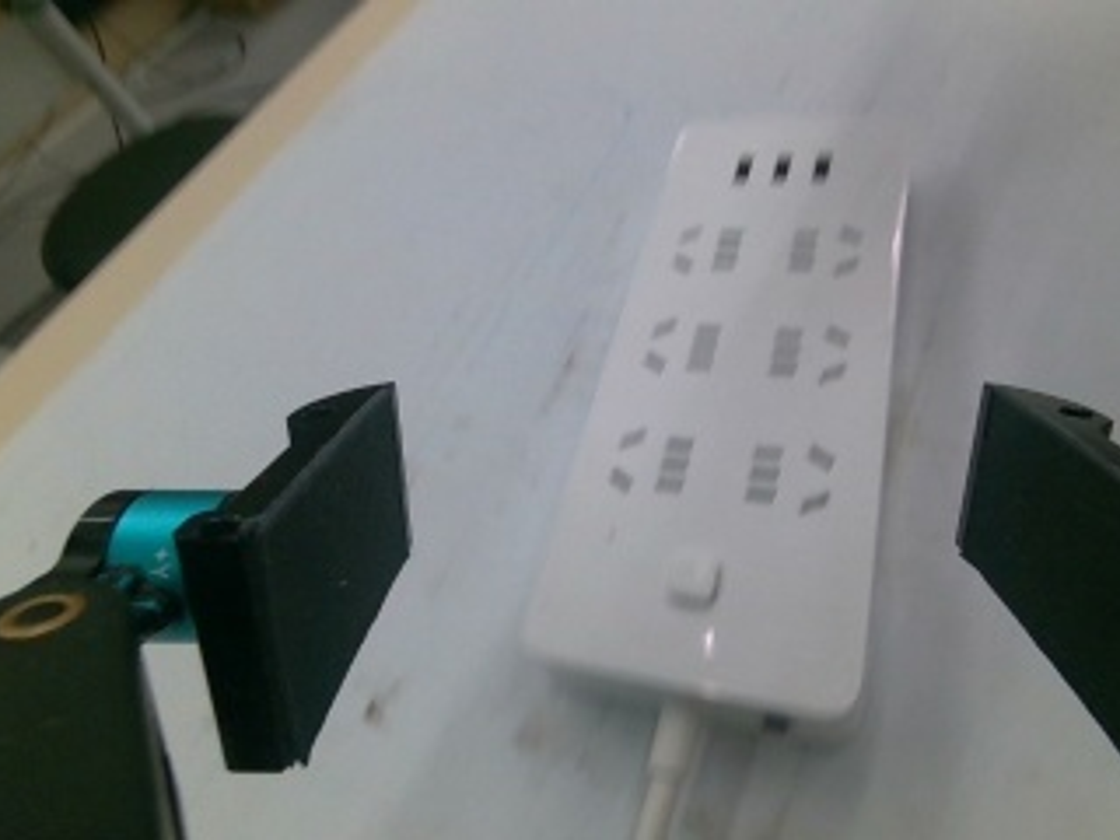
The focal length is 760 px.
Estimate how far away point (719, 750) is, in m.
0.196
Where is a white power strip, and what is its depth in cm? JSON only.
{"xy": [701, 600], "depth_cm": 19.1}
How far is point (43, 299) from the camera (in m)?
2.055
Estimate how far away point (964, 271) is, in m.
0.280
